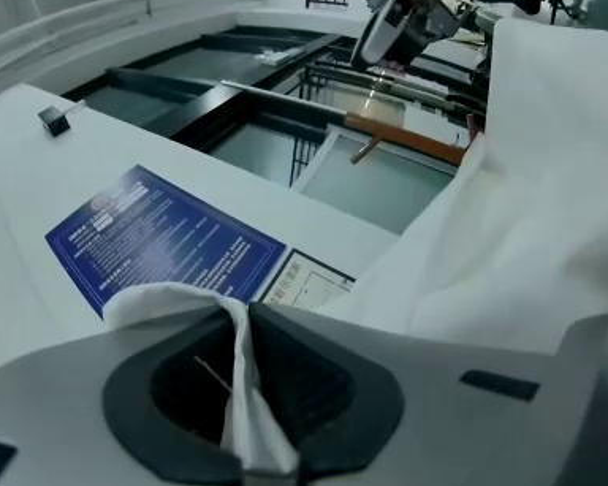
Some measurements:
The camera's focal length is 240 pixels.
distance camera the surface at (206, 121)
A. 116 centimetres
B. 1081 centimetres
C. 245 centimetres
D. 514 centimetres
A. 116 centimetres

What's the distance to the surface at (319, 171) from the camera position?
A. 63 centimetres
B. 115 centimetres
B. 115 centimetres

Order the surface at (211, 45) and the surface at (57, 263) by distance to the camera: which is closest?
A. the surface at (57, 263)
B. the surface at (211, 45)
A. the surface at (57, 263)

How long would a straight line from the surface at (127, 72) to the surface at (211, 45) be?
A. 109 centimetres
B. 171 centimetres
B. 171 centimetres

I want to know how far the surface at (57, 263) is from the surface at (113, 201).
A. 19 centimetres
B. 10 centimetres
C. 6 centimetres
D. 3 centimetres
A. 19 centimetres

The surface at (76, 135) or the surface at (113, 201): which one is farther away from the camera?
A. the surface at (76, 135)
B. the surface at (113, 201)
A. the surface at (76, 135)

What is the depth value of the surface at (127, 72)?
A. 87 centimetres
B. 157 centimetres
C. 48 centimetres
B. 157 centimetres

